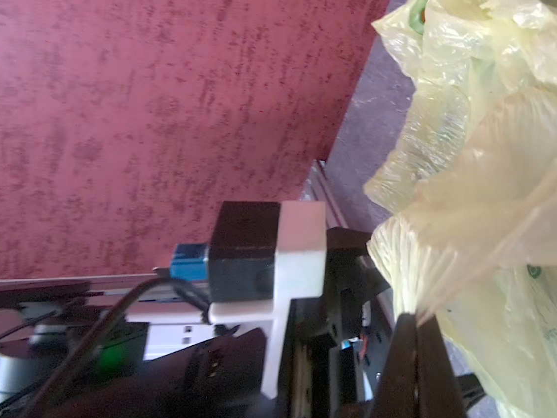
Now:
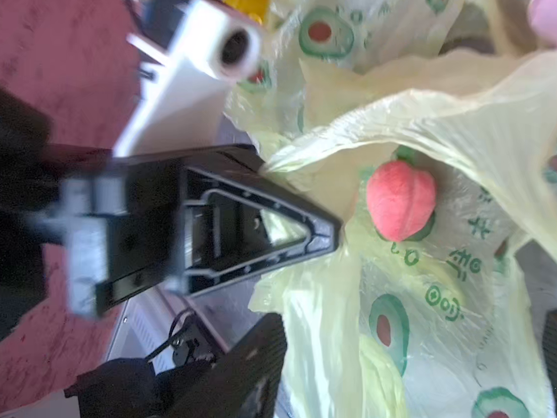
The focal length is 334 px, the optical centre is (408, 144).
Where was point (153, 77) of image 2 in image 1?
moved
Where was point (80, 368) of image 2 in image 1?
hidden
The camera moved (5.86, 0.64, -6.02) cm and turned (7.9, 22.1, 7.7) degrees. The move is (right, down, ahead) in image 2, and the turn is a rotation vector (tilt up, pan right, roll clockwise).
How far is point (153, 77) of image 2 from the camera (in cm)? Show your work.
In image 1: it moved, so can't triangulate
Depth by eye ~ 16.5 cm
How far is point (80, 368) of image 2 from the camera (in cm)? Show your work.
In image 1: hidden, so can't triangulate
Depth by eye ~ 60.0 cm
